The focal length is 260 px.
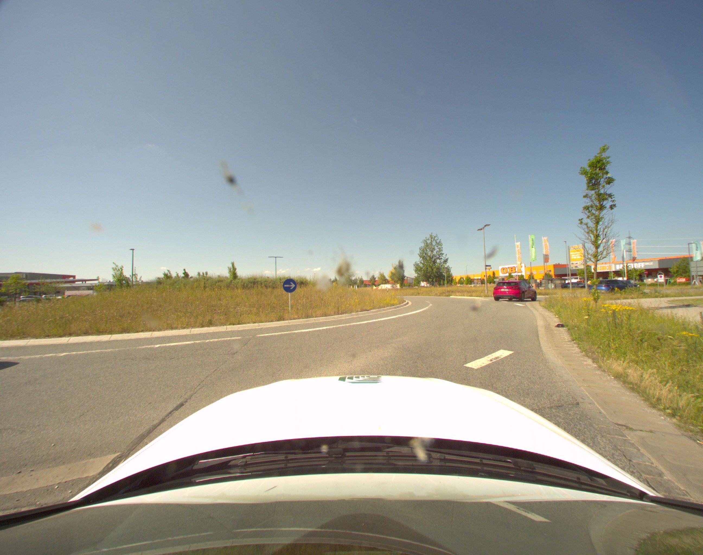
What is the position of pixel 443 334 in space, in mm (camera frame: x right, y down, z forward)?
(2325, 1546, 7064)

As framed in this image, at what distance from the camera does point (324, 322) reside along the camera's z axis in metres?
9.47

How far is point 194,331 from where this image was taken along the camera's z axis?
8131 millimetres

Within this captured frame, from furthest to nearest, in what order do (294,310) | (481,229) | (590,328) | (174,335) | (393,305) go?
(481,229) > (393,305) > (294,310) > (174,335) > (590,328)

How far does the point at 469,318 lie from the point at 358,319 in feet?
13.5

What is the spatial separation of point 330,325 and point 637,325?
8.10 metres

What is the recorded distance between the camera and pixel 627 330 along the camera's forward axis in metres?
5.41

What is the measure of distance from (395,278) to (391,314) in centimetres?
5390

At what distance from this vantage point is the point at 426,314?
1113 cm

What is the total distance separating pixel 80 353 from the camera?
601cm

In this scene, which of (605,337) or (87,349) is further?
(87,349)

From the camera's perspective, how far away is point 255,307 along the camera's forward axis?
38.5 feet

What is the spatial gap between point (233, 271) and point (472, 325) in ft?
52.9

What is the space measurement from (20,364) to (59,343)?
2201 mm

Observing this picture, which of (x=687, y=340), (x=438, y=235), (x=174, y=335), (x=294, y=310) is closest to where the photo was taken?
(x=687, y=340)

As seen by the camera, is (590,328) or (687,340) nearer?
(687,340)

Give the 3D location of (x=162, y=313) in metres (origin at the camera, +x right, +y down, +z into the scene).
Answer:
(-7.93, 1.52, 10.75)

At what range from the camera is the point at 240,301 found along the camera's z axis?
501 inches

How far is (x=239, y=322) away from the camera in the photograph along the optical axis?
9.27 metres

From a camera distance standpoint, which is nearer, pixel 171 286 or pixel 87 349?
pixel 87 349

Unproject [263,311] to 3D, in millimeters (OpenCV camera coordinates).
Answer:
(-4107, 1558, 11633)

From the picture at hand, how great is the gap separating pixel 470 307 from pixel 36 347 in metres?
16.0

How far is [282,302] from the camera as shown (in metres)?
12.4
